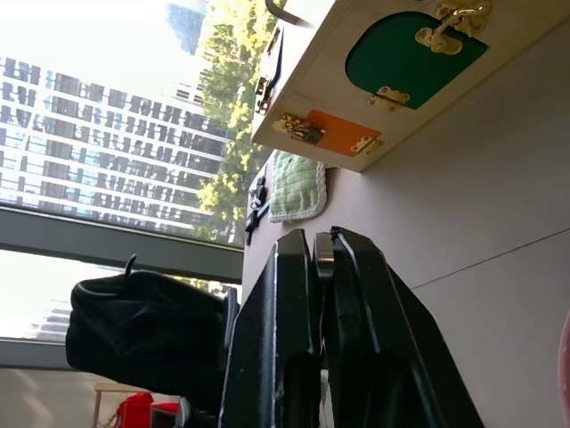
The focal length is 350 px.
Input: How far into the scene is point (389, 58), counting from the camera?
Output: 8.7 inches.
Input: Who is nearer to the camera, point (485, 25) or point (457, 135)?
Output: Point (485, 25).
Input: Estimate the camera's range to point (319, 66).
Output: 9.1 inches.
